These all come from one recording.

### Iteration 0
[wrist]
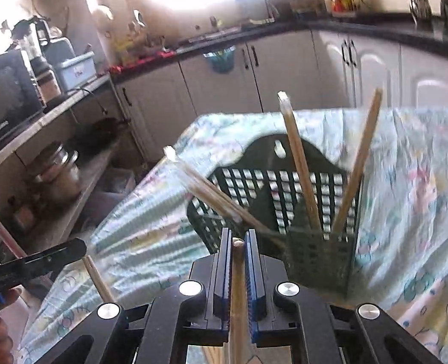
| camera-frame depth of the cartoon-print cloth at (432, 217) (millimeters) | 278 |
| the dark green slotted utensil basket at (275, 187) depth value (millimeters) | 301 |

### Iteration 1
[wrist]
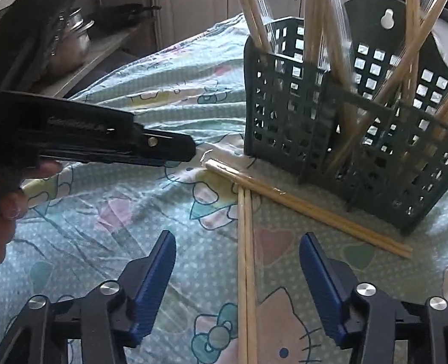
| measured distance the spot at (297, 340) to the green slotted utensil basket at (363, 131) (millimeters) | 146 |
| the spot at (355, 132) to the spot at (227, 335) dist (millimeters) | 161 |
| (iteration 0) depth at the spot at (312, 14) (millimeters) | 1460 |
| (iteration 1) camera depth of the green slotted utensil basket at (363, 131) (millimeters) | 160 |
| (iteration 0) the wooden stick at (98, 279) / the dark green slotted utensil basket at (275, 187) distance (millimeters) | 216 |
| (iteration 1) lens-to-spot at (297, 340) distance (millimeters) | 138 |
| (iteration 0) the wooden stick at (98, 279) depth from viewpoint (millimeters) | 216 |
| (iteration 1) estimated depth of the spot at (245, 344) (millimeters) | 139 |
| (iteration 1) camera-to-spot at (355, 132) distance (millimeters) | 166 |
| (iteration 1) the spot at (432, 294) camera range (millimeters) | 141 |
